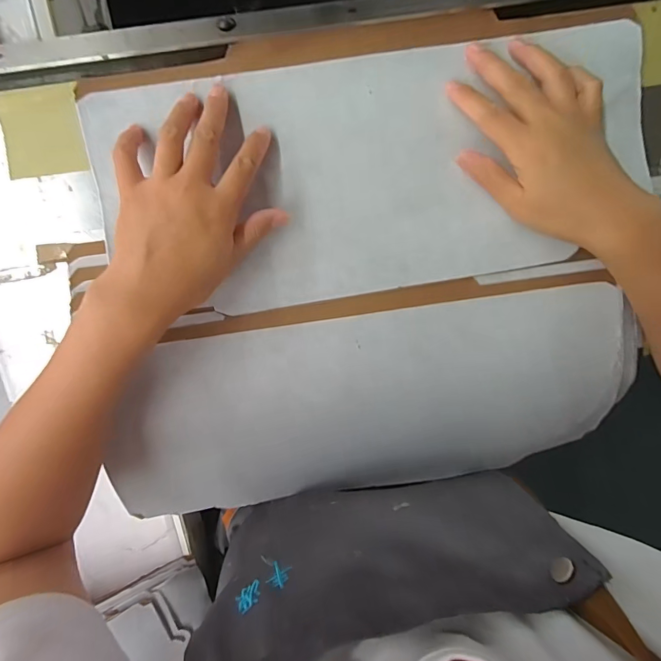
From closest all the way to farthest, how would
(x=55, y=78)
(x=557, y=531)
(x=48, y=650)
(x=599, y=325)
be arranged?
1. (x=48, y=650)
2. (x=557, y=531)
3. (x=55, y=78)
4. (x=599, y=325)

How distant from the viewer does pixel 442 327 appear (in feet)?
1.045

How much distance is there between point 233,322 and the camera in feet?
0.993

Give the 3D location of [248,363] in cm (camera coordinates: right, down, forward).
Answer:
(-6.5, 2.6, 30.9)

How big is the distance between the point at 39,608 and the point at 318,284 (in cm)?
26.0

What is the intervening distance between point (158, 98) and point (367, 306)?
220 mm

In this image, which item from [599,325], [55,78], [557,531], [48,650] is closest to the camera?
[48,650]

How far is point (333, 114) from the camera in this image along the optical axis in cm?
29.5

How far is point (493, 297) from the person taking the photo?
0.319 m

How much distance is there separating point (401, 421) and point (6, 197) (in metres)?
0.349

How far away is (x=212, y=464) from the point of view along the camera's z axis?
0.335 meters

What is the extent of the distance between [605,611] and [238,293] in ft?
0.976

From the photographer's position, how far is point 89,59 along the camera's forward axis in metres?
0.272

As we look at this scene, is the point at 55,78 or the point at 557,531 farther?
the point at 55,78

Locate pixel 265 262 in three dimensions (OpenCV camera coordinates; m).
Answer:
(-0.051, -0.054, 0.308)

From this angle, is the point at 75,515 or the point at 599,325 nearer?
the point at 75,515

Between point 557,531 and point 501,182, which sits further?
point 501,182

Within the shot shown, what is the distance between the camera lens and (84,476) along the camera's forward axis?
0.277 m

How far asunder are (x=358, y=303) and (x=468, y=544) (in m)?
0.184

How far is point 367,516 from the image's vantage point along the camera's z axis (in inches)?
11.31

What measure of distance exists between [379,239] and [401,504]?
0.666 ft

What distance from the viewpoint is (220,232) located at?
0.267 m

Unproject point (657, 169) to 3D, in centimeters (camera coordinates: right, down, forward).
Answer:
(27.1, -13.4, 32.5)
